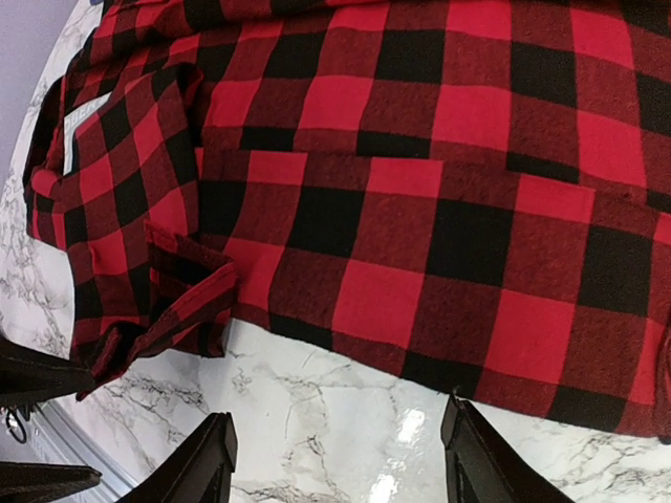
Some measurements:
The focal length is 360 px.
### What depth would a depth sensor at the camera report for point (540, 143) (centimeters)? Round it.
16 centimetres

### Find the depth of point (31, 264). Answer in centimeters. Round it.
35 centimetres

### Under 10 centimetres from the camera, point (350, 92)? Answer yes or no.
no

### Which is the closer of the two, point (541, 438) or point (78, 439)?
point (541, 438)

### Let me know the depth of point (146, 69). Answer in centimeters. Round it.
29 centimetres

